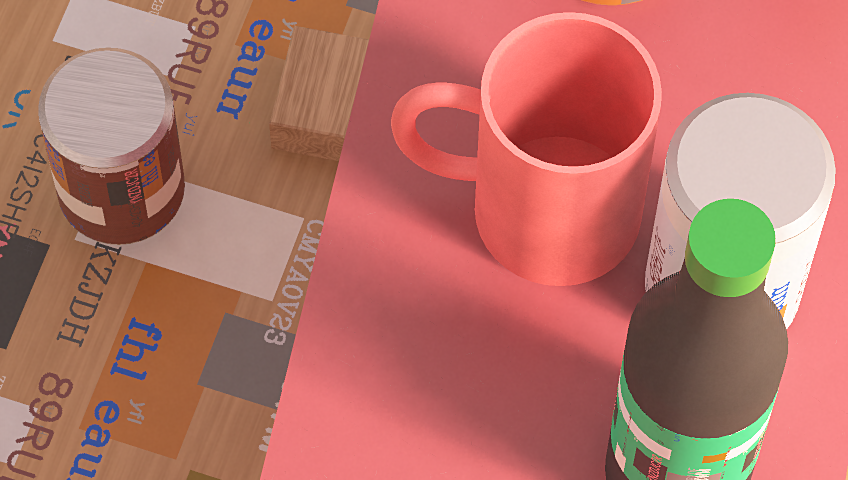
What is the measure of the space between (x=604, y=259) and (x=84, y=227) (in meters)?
0.54

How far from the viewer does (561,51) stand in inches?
49.66

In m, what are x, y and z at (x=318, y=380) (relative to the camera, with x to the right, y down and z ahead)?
(-0.044, 0.059, 1.290)

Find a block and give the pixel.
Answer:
[316, 92]

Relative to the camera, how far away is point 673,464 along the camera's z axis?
1.19m

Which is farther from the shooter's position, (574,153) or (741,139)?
(574,153)

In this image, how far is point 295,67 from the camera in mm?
1787

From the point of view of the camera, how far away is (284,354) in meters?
1.75

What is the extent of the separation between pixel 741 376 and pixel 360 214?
25.1 cm

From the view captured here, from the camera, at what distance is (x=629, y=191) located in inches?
49.09

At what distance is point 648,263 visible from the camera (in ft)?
4.21

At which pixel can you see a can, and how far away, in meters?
(112,145), 1.681 meters

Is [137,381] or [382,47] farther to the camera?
[137,381]

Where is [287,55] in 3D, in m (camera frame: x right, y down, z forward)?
(-0.079, -0.107, 1.791)

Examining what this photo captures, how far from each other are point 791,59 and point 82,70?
0.49 meters

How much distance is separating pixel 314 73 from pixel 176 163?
104 millimetres

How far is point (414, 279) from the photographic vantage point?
130.9 cm

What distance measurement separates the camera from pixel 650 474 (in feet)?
3.96

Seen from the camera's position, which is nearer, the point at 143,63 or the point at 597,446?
the point at 597,446
